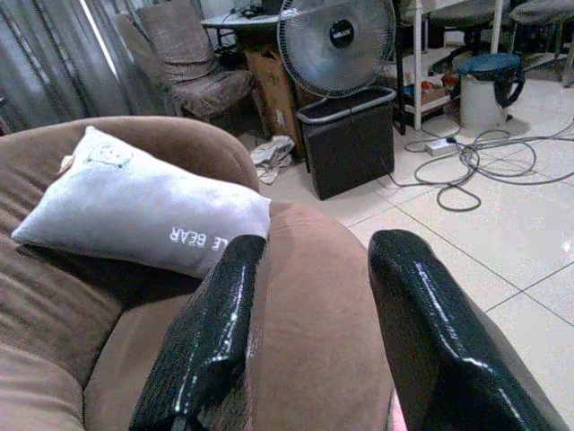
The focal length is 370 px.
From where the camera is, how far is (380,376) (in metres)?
0.527

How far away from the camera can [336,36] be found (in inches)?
52.07

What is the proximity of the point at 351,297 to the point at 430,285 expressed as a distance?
22.51 inches

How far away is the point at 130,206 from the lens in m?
0.620

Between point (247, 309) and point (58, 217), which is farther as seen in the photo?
point (58, 217)

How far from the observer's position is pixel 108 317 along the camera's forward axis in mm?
680

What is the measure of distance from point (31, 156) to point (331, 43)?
41.31 inches

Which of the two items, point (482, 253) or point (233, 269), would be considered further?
point (482, 253)

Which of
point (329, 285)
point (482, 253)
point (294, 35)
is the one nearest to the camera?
point (329, 285)

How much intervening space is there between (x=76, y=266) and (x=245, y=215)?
0.306 m

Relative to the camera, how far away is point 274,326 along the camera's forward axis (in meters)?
0.579

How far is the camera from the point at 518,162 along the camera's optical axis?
1.466m

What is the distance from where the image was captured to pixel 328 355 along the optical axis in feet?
1.751

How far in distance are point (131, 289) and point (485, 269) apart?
965 millimetres

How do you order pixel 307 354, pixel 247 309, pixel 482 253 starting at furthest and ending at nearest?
pixel 482 253
pixel 307 354
pixel 247 309

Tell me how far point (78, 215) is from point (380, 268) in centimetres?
62.2

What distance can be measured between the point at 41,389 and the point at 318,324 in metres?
0.394

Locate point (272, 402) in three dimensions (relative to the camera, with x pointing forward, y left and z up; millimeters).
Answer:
(494, 19, -252)

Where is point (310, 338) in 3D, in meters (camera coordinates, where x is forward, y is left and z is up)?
(0.554, -0.037, -0.186)

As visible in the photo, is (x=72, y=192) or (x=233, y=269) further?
(x=72, y=192)

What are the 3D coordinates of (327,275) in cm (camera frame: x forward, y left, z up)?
(66.4, -7.5, -10.8)

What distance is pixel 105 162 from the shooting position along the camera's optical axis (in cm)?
65.9

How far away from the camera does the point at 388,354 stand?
0.084 metres
